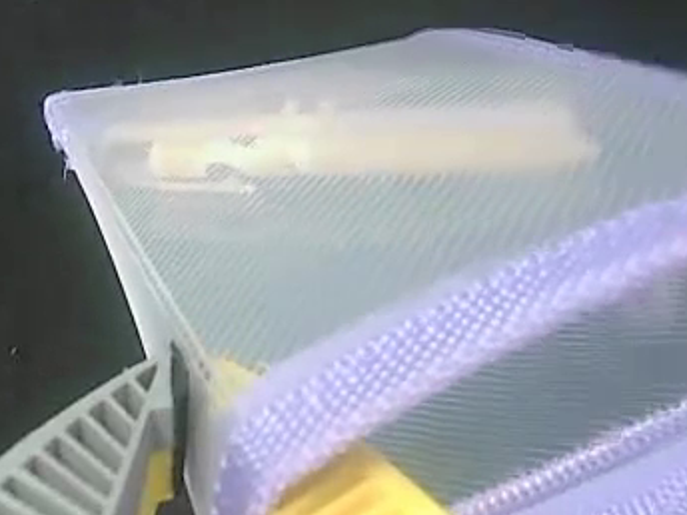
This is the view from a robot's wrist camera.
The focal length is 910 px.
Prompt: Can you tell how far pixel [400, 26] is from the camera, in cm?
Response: around 29.9 cm

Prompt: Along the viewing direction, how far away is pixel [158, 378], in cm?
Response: around 12.7 cm

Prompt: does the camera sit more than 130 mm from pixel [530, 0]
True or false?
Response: true

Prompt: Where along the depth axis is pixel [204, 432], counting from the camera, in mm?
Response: around 118 mm

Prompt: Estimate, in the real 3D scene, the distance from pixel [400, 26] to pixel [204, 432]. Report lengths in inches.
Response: around 8.3 in

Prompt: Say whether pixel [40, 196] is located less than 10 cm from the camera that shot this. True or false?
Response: false

